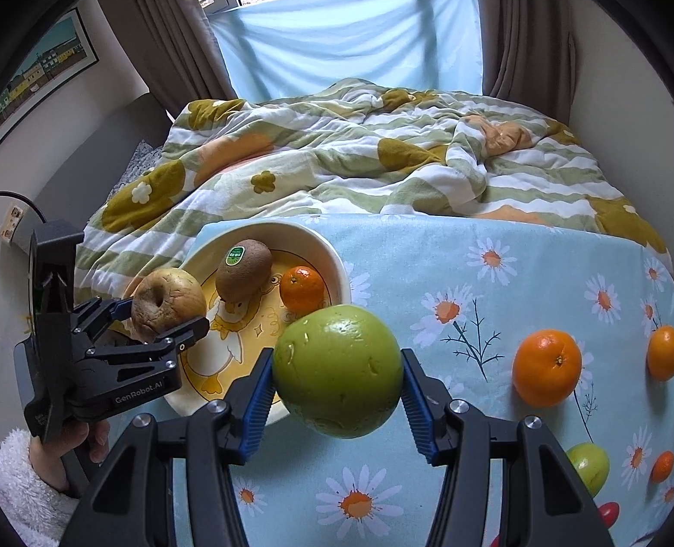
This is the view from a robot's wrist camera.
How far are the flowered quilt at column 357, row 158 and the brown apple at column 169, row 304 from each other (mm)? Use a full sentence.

The 3D distance between the flowered quilt at column 357, row 158 and the brown apple at column 169, row 304 comes to 559 mm.

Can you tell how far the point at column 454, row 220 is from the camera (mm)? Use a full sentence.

From the lens, the point at column 454, row 220 is about 261 mm away.

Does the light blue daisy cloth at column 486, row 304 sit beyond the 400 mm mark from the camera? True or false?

false

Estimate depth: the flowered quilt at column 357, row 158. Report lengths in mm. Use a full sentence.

The range from the camera to the flowered quilt at column 357, row 158 is 609 mm.

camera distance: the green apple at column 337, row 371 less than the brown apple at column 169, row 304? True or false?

true

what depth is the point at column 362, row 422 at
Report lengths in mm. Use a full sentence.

The camera sees the point at column 362, row 422 at a depth of 85 mm.

